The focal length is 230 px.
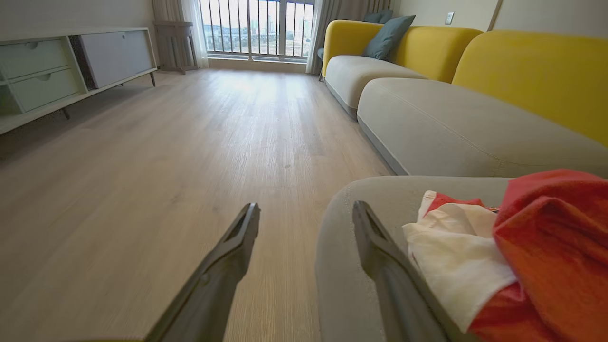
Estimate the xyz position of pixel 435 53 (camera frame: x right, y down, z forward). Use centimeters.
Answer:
(92.9, -81.3, 162.0)

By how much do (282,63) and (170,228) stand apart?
3.16 m

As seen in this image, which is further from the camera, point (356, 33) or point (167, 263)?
point (356, 33)

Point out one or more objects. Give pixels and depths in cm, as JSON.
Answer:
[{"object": "low pale cabinet", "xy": [47, 71], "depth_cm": 116.6}, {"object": "grey seat", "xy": [342, 266], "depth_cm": 33.4}]

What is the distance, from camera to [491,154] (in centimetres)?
58.7

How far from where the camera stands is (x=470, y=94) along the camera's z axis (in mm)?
1052

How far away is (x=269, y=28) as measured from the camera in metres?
3.40

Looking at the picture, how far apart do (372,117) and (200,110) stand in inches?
49.56

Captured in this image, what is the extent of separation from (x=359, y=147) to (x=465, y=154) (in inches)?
27.94

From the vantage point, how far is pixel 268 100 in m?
2.07

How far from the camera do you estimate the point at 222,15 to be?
3196mm

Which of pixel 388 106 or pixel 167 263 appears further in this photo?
pixel 388 106

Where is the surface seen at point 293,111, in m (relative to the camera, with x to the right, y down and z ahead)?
(-0.078, -0.464, 1.867)

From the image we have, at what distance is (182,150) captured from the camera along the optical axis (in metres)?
1.22

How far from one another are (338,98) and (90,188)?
1745 millimetres

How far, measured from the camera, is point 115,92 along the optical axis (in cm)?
207.3

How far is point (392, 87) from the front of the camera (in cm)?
122.3

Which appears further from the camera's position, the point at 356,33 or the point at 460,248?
the point at 356,33
